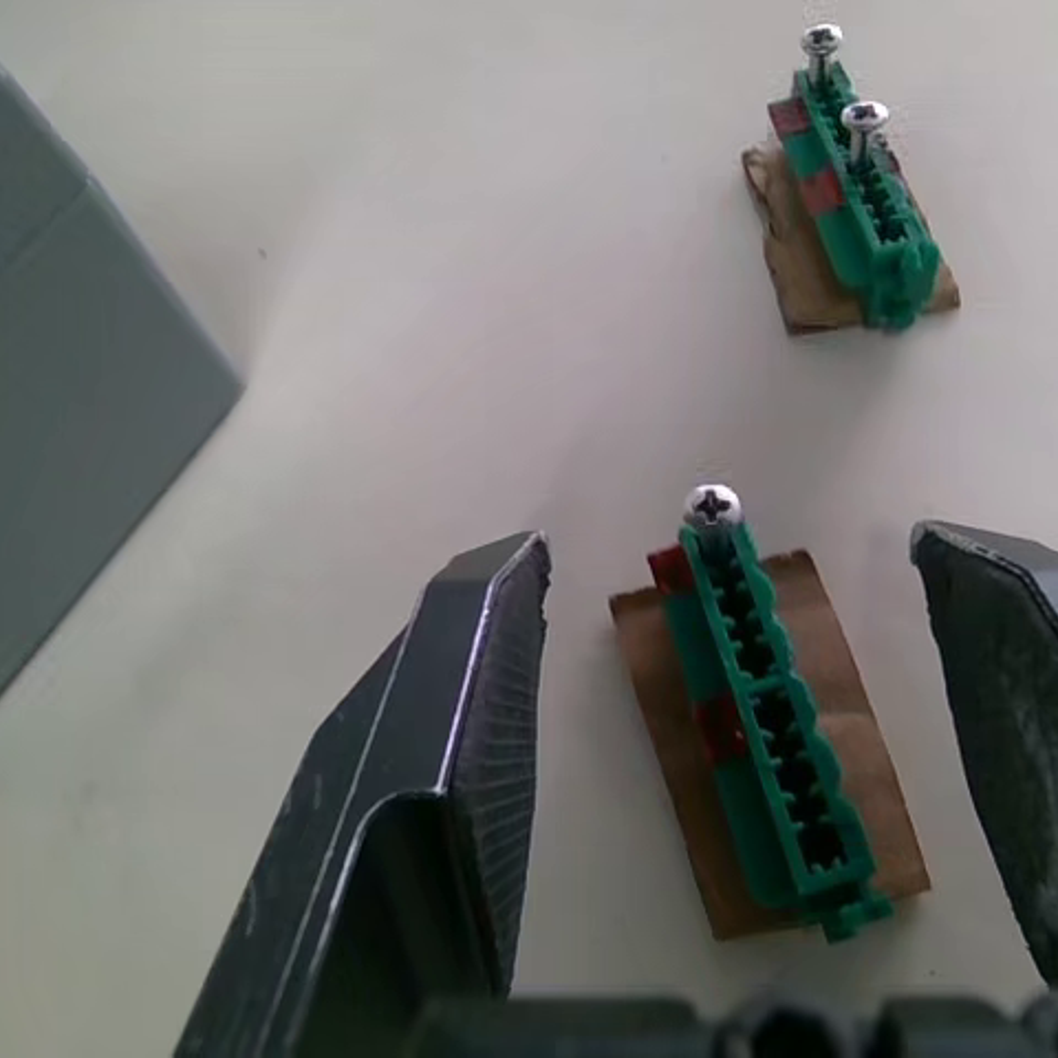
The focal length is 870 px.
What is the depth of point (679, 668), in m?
0.102
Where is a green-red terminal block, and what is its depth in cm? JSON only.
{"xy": [799, 836], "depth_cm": 8.6}
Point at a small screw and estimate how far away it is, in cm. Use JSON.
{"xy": [825, 38], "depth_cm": 13.2}
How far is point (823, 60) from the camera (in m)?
0.133
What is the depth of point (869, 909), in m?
0.087
